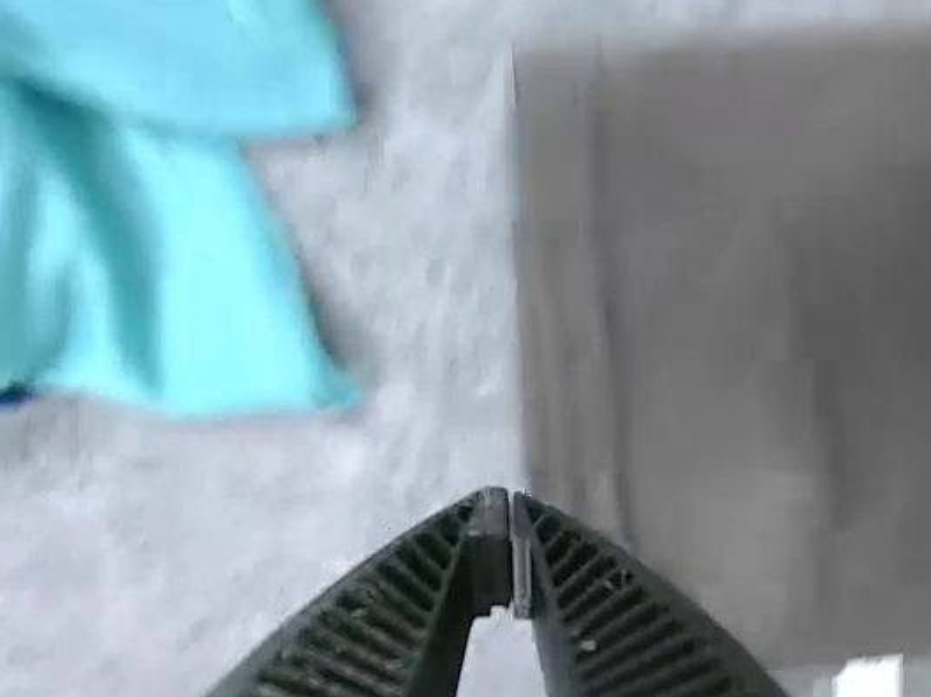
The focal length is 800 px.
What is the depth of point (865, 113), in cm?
19.6
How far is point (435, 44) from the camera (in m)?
0.197
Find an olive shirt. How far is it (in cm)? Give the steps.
Pixel: (824, 319)
Opposite edges: (817, 35), (825, 665)
Span in the image = √((825 - 817)² + (665 - 35)²) = 630 px
True span ≈ 16.2 cm
Distance from the camera = focal length × true span / span in the image = 800 × 16.2 / 630 = 20.6 cm
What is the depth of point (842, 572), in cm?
21.4
